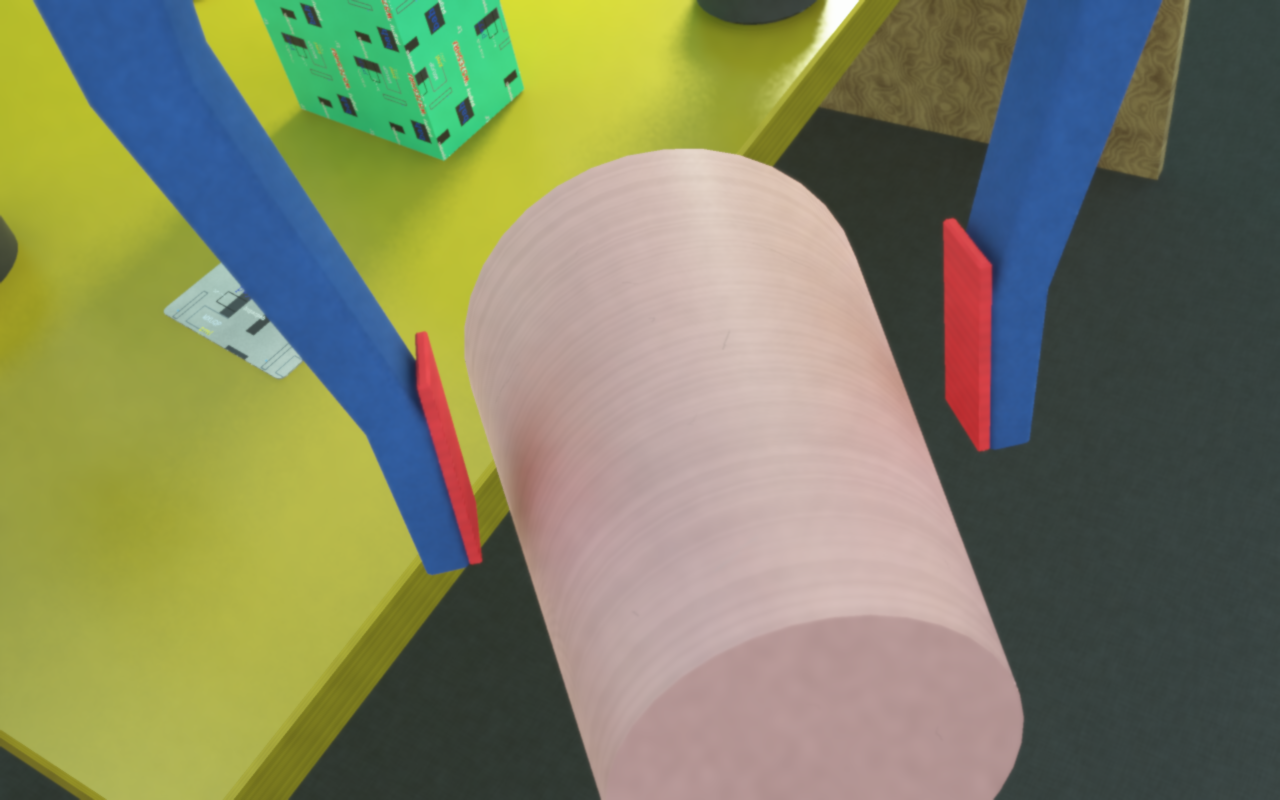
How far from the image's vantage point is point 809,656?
5.68 inches

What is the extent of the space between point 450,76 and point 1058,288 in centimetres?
97.4

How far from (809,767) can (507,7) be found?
640 mm

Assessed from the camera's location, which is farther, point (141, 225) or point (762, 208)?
point (141, 225)

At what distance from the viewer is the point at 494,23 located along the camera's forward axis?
64.1 centimetres

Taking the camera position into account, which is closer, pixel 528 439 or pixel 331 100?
pixel 528 439

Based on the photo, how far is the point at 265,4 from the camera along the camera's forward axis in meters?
0.647

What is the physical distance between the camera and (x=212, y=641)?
479 mm

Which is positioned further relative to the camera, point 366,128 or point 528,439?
point 366,128

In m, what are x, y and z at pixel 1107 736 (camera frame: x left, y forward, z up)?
(-0.388, 1.095, -0.279)

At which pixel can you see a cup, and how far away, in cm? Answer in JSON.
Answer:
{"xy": [731, 497], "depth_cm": 15.6}

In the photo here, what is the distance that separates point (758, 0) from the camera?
0.665 metres

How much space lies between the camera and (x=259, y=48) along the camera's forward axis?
748 millimetres

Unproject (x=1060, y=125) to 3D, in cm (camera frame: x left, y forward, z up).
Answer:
(-5.1, 16.0, 3.3)

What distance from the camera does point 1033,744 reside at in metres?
1.101

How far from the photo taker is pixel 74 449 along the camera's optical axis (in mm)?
557

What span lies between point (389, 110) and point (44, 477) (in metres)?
0.235

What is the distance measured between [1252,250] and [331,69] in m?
1.123
